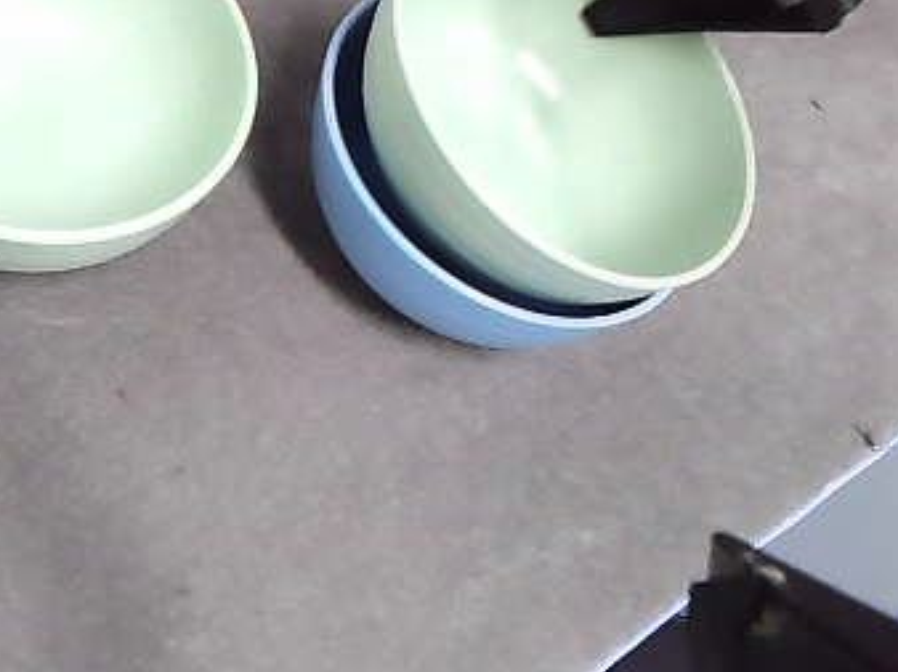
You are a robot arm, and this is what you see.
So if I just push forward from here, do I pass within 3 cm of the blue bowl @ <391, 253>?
No.

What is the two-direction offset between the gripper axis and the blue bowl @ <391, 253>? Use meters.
0.028 m to the right / 0.030 m down.

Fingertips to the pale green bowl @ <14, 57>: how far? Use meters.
0.308 m.

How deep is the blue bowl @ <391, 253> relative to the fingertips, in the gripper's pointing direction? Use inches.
8.9 in.

